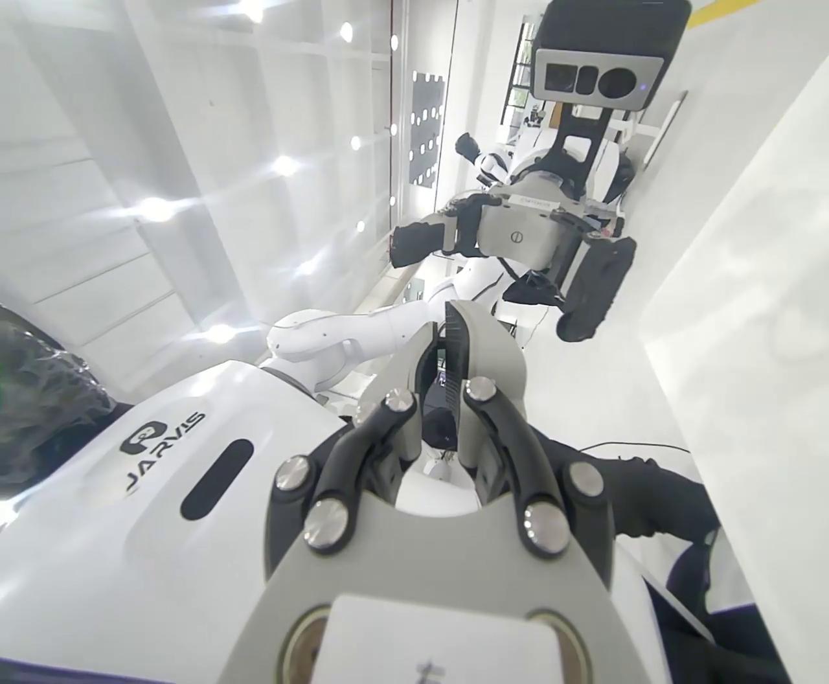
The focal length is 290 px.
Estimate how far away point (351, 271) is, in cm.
551.6
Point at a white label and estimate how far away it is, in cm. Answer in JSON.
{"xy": [375, 640], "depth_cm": 4.5}
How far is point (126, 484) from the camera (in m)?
0.238
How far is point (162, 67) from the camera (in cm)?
272.8
